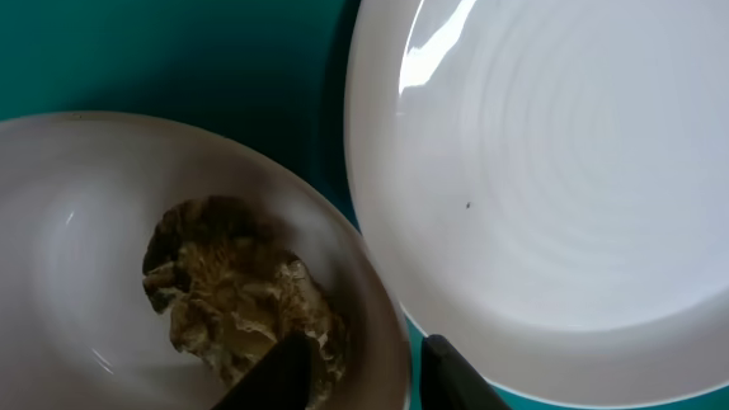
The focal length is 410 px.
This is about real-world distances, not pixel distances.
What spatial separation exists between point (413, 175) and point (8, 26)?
0.12 meters

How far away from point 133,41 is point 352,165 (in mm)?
69

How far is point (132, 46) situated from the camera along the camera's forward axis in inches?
4.40

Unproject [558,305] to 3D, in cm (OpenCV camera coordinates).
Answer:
(6.7, 3.5, 14.2)

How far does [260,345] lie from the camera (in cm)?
9.9

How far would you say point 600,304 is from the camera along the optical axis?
14.4 cm

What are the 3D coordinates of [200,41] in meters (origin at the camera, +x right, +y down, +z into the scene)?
(-0.045, -0.045, 0.113)

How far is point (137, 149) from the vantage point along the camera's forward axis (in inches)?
4.10

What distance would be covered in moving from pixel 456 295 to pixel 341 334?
0.150 feet

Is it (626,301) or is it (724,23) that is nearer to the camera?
(724,23)

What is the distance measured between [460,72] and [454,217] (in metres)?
0.04

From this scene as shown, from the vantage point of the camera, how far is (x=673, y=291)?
0.14m

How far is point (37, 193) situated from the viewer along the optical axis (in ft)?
0.34

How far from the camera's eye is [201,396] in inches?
4.85

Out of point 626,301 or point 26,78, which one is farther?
point 626,301

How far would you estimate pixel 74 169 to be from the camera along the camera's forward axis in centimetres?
10.4

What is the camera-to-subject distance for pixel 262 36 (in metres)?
0.11

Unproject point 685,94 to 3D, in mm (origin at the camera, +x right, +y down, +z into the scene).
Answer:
(100, -34, 126)

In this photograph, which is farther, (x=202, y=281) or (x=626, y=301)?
(x=626, y=301)

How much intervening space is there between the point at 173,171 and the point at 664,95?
14.6cm

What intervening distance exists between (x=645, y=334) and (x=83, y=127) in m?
0.19
